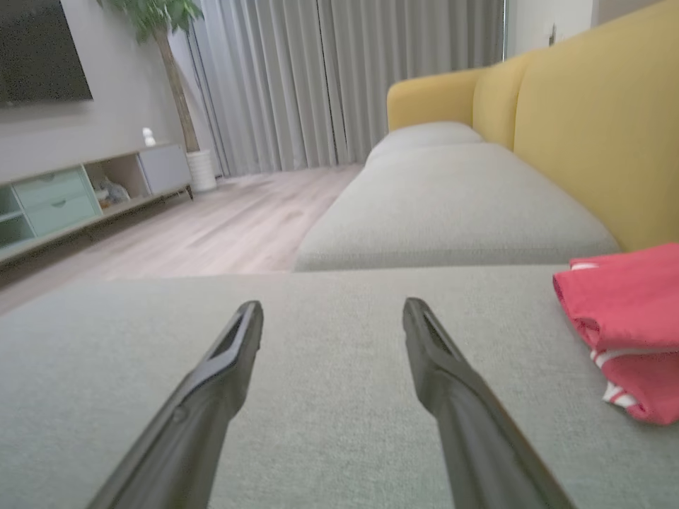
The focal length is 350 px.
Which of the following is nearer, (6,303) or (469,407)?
(469,407)

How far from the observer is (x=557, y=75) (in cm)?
94.6

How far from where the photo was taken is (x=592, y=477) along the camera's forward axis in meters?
0.17

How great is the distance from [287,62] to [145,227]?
7.048 feet

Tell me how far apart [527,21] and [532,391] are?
280.3 cm

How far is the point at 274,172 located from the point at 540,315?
12.518ft

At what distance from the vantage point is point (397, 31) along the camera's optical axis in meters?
3.16

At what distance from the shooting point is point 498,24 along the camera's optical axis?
2985 mm

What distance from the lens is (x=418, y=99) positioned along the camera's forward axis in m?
2.56

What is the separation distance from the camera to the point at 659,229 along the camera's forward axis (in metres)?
0.50

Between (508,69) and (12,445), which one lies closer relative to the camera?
(12,445)

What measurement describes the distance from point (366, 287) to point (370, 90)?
3.40 metres

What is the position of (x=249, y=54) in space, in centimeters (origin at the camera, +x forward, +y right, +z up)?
(349.6, -88.0, 194.2)

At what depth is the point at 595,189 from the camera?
0.68 meters

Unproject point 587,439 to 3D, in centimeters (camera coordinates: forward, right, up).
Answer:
(18.6, 13.8, -10.3)

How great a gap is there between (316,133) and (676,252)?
362.8cm

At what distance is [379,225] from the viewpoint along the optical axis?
0.65m

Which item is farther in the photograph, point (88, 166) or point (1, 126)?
point (88, 166)

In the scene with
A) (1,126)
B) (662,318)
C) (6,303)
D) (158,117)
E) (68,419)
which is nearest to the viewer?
(662,318)

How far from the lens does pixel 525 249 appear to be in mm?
542

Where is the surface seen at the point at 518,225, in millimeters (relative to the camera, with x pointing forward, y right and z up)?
(577, 289, 46)

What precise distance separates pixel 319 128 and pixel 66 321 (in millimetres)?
3491

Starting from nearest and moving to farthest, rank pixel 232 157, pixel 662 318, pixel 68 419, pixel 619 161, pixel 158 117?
pixel 662 318 → pixel 68 419 → pixel 619 161 → pixel 158 117 → pixel 232 157
